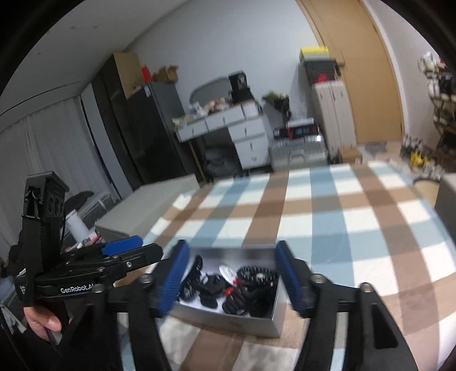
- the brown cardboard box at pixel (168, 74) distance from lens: 1724 mm.
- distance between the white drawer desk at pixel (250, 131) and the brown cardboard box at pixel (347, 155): 888 mm.
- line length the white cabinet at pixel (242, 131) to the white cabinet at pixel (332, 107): 857 mm.
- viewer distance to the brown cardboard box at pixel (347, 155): 1101 mm.
